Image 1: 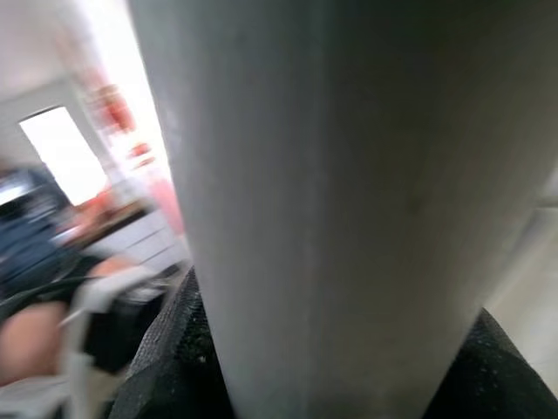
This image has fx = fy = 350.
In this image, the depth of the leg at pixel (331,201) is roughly forty-six millimetres.
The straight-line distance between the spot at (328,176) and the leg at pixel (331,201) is three millimetres.
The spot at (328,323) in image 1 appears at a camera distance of fifty-seven millimetres.
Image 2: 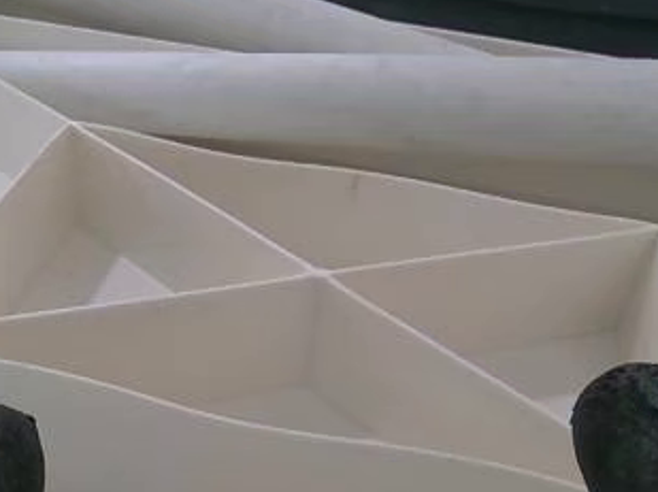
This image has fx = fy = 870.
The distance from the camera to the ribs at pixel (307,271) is two hundred fourteen millimetres.
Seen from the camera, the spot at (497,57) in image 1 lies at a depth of thirty-eight millimetres.
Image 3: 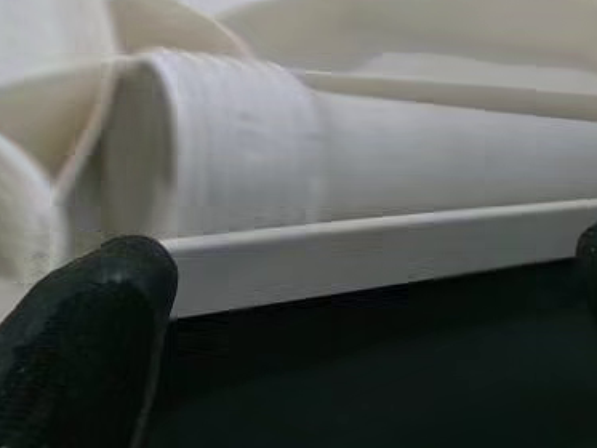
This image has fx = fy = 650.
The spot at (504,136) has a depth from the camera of one hundred eighty-five millimetres.
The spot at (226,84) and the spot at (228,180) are twenty-one millimetres apart.
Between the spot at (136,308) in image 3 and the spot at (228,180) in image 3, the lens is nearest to the spot at (136,308) in image 3.
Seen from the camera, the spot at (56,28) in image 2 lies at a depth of three hundred twenty-seven millimetres.
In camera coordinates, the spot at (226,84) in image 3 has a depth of one hundred forty-one millimetres.
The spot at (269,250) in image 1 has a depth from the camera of fifty-two millimetres.
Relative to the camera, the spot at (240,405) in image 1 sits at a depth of sixty-three millimetres.
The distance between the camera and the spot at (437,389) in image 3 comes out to one hundred ninety-two millimetres.
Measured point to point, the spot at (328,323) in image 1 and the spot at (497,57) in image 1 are forty-two millimetres apart.
